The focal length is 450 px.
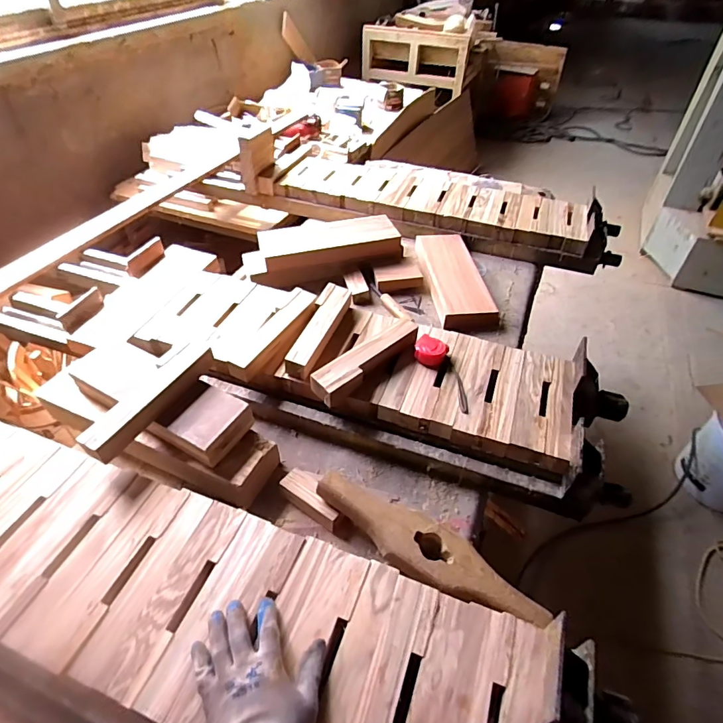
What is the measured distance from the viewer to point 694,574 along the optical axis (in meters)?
1.32

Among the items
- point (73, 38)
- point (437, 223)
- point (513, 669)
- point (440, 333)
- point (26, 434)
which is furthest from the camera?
point (73, 38)

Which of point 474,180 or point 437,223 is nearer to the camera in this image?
point 437,223

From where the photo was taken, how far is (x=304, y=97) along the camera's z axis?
2.22 m

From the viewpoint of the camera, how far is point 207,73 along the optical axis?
7.200 feet

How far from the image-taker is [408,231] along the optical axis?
1.35m

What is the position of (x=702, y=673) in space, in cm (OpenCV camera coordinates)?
(93.3, 85.5, 122.0)

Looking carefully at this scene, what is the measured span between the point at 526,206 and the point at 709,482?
1115mm

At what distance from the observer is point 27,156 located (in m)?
1.50

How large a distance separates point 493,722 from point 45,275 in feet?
4.58

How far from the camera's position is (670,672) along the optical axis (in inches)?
48.55

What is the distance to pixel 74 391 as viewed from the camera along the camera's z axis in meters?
0.85

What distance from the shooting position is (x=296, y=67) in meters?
2.25

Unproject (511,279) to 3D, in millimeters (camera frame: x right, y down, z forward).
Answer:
(419, -229, 1248)

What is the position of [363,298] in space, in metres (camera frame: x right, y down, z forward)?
(0.006, -0.164, 1.162)

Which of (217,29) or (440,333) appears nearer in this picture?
(440,333)

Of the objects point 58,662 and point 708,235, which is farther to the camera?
point 708,235

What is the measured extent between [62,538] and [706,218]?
2664 millimetres

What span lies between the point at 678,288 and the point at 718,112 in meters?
0.81

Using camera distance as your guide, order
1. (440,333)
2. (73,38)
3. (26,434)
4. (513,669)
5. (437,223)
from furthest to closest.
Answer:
(73,38) > (437,223) > (440,333) > (26,434) > (513,669)

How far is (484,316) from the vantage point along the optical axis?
3.583ft

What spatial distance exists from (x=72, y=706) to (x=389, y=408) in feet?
1.95

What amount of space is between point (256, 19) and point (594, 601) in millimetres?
2933
